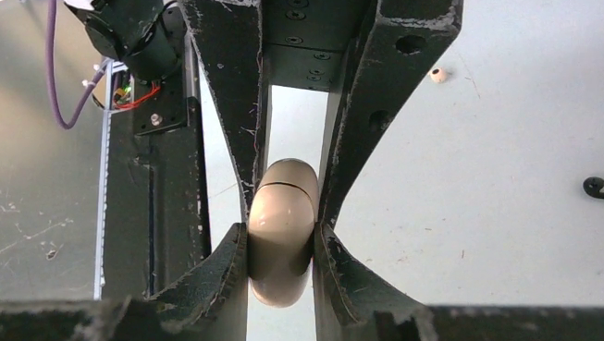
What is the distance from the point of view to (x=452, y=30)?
0.319ft

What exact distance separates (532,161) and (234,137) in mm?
351

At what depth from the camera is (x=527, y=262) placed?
1.163ft

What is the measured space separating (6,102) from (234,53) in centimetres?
62.1

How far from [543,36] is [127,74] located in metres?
0.51

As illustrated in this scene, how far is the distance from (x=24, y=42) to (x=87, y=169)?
29.2cm

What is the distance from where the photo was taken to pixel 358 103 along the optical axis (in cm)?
12.5

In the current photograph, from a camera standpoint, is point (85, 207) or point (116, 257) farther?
point (85, 207)

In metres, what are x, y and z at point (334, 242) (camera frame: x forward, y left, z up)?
(0.119, -0.010, -0.022)

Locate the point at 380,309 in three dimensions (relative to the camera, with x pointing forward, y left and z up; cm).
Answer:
(7.2, -1.4, -2.5)

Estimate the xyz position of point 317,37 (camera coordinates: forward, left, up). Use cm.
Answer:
(13.4, -0.5, 4.4)

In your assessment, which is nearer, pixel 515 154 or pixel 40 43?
pixel 515 154

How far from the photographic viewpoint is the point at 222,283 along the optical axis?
8.8 centimetres

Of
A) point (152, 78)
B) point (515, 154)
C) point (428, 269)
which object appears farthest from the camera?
point (152, 78)

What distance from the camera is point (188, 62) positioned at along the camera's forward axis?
521 millimetres

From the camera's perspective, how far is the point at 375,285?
8.8cm

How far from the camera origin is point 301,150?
44.2 cm

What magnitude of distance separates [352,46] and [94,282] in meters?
0.41

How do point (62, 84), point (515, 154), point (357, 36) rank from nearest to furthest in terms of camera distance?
point (357, 36) < point (515, 154) < point (62, 84)

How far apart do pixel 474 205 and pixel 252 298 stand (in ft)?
0.76

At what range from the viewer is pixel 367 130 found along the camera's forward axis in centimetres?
13.4

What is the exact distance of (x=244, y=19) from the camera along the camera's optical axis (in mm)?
99

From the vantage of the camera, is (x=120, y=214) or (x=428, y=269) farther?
(x=120, y=214)
